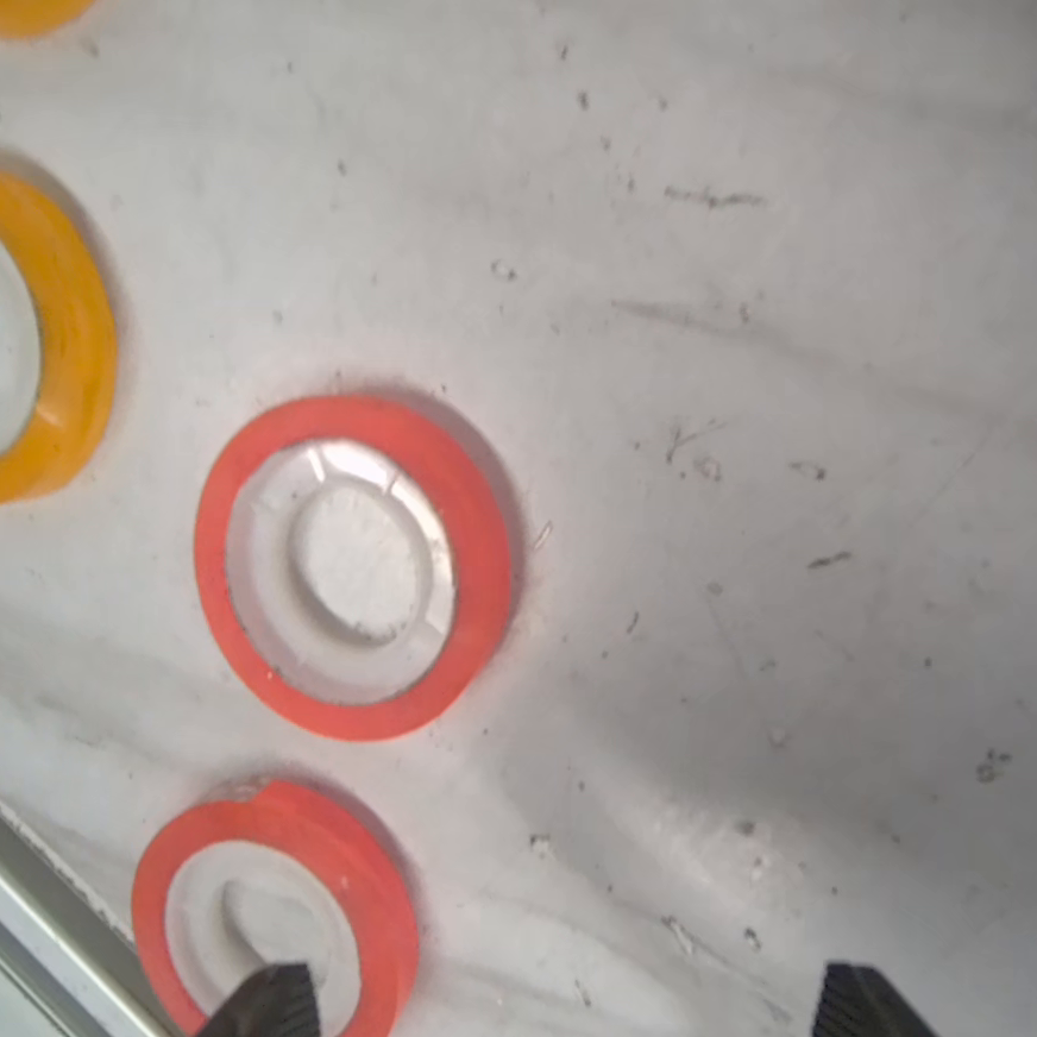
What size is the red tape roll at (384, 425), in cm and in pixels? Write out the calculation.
True size ≈ 5.1 cm
Opposite edges: (326, 398), (383, 738)
Size in pixels = √((383 − 326)² + (738 − 398)²) = 345 px
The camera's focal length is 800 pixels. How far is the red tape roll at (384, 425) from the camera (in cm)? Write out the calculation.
Distance from the camera = focal length × true size ÷ size in pixels = 800 × 5.1 ÷ 345 = 11.8 cm
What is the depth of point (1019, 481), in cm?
10.5
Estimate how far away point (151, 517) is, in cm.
14.0
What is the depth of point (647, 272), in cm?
11.2
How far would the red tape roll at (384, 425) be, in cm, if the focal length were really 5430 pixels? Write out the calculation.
Distance from the camera = focal length × true size ÷ size in pixels = 5430 × 5.1 ÷ 345 = 80.3 cm
